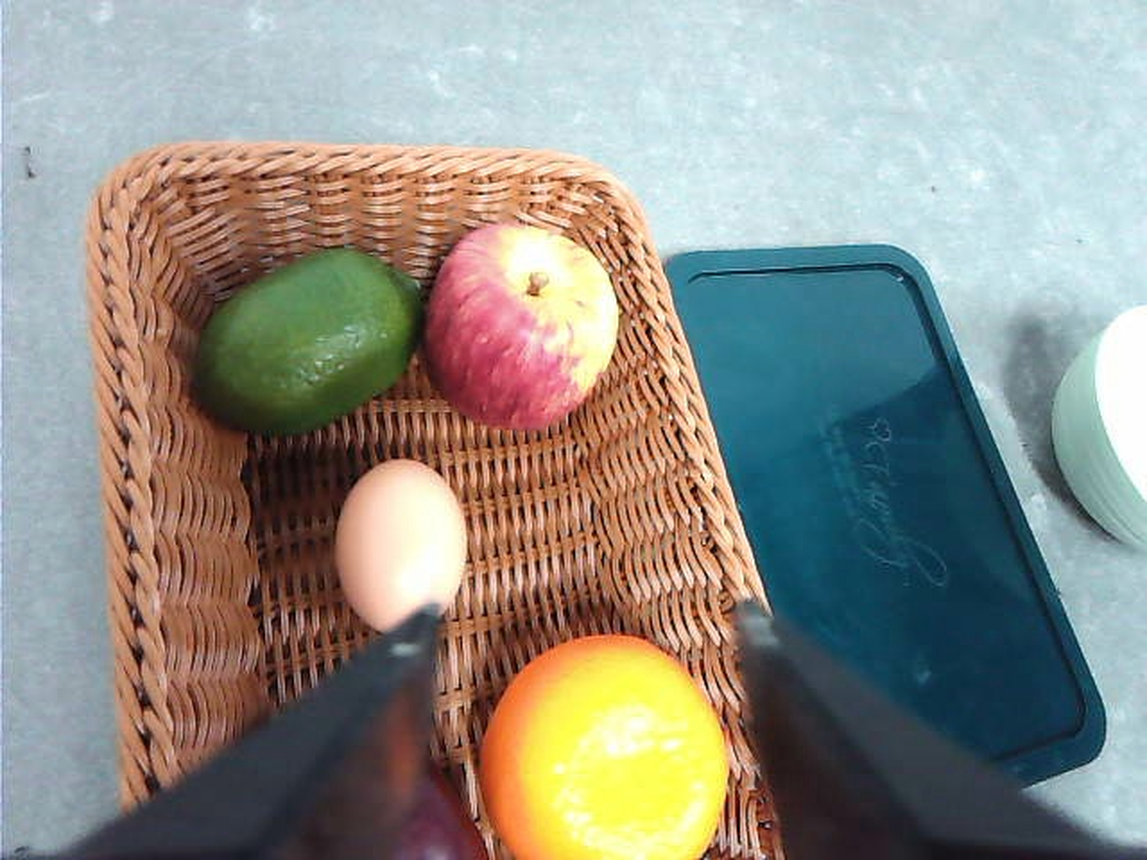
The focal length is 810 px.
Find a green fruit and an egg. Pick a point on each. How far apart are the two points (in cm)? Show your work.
Green fruit: at (319, 335), depth ~ 26.9 cm
Egg: at (400, 538), depth ~ 26.8 cm
Offset in the image plane ~ 7.2 cm
Depth offset = 26.9 - 26.8 = 0.1 cm
Straight-line distance = sqrt(offset in the image plane**2 + depth offset**2) = sqrt(7.2**2 + 0.1**2) = 7.2 cm
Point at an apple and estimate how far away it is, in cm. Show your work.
Location: (520, 341)
Edge pixels: (488, 423), (551, 234)
Size in the image = sqrt((551 - 488)**2 + (423 - 234)**2) = 199 px
Real size ~ 7.4 cm
Depth = focal length * real size / size in the image = 810 * 7.4 / 199 = 30.1 cm
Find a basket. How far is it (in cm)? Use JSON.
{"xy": [603, 520], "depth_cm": 32.9}
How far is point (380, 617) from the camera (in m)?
0.264
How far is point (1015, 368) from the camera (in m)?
0.459
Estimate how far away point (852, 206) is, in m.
0.469
